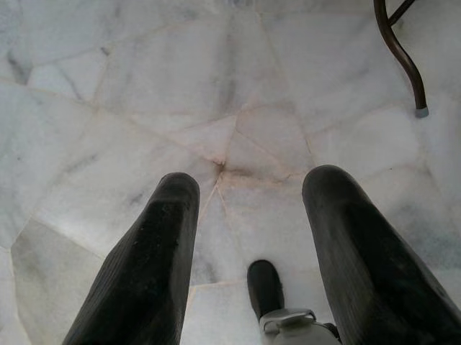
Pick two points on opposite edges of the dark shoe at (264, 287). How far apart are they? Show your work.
True size ≈ 7.0 cm
Edges: (249, 293), (280, 282)
Apparent size = √((280 - 249)² + (293 - 282)²) = 33 px
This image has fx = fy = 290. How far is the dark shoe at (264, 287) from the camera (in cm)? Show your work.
Depth = focal length · true size / apparent size = 290 · 7.0 / 33 = 61.5 cm
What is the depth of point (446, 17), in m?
0.826
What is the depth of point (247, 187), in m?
0.684
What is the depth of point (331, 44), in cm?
79.9
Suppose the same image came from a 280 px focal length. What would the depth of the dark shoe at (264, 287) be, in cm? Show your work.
Depth = focal length · true size / apparent size = 280 · 7.0 / 33 = 59.4 cm
